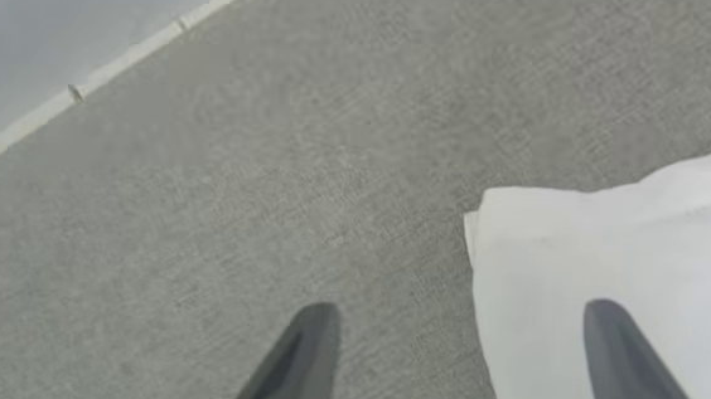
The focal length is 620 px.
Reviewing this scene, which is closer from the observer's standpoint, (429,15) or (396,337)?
(396,337)

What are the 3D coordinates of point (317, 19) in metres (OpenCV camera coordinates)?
(-0.012, -0.065, 0.243)

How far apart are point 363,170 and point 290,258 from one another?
3.9 centimetres

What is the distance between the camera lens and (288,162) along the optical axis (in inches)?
8.91

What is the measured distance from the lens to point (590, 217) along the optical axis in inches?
7.44

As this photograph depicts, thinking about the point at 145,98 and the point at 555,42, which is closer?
the point at 555,42

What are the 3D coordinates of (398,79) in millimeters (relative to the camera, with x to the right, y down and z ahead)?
(16, -42, 224)

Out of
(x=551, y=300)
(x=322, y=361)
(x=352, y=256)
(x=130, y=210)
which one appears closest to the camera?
(x=322, y=361)

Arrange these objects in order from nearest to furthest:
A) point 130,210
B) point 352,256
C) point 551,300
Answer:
point 551,300 < point 352,256 < point 130,210

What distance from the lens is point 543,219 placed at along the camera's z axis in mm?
193

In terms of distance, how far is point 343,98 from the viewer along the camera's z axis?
0.23 meters

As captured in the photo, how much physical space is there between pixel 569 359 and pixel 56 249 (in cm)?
18.4

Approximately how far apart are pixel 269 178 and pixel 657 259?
13.4 cm

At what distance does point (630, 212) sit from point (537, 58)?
6.3 cm

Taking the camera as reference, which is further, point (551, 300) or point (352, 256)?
point (352, 256)

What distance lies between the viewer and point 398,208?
0.21 m

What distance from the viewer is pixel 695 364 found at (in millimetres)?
165

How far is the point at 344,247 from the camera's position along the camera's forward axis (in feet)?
0.69

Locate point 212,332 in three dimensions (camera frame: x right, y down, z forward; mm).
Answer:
(-47, 45, 215)

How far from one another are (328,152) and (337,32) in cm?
4.7

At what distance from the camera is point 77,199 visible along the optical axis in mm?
248

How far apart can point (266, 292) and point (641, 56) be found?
0.490 ft

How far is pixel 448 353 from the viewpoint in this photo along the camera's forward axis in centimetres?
19.0
